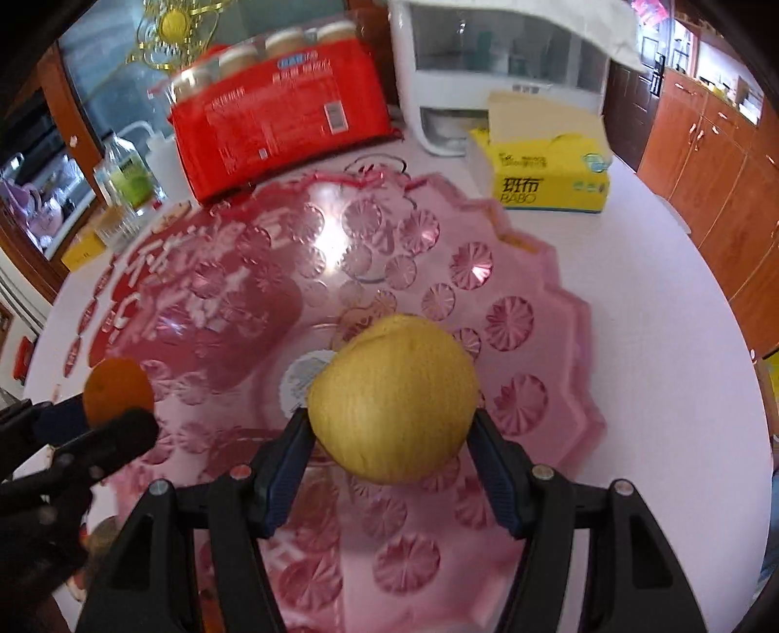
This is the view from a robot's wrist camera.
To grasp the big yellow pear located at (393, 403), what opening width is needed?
The span of the big yellow pear located at (393, 403) from edge to edge is 6.0 centimetres.

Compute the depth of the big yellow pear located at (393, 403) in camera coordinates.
The distance from the camera to the big yellow pear located at (393, 403) comes out to 8.9 centimetres.

